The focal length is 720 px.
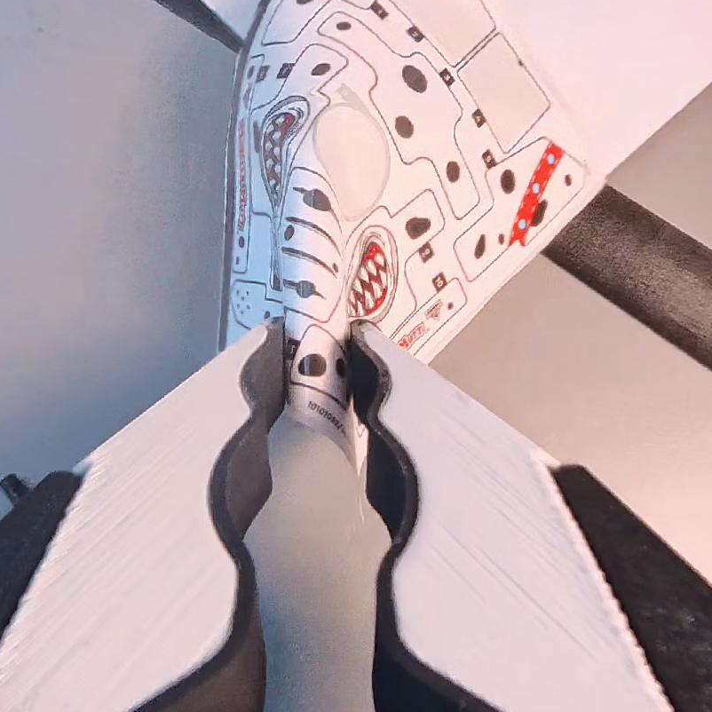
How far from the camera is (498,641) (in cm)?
7.1

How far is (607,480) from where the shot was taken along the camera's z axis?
0.610 feet

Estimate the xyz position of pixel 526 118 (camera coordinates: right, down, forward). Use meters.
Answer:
(0.042, -0.059, 0.185)

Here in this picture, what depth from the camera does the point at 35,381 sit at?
0.187 metres

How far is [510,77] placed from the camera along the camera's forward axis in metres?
0.184

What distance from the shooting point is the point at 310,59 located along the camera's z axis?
0.155 metres

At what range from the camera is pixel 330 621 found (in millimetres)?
171

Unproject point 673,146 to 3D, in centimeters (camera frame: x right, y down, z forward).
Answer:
(9.3, -6.1, 22.0)

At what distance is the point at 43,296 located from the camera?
195 millimetres

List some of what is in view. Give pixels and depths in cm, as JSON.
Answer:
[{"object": "sticker sheet", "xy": [382, 138], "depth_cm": 15.5}]

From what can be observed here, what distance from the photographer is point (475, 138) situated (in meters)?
0.173
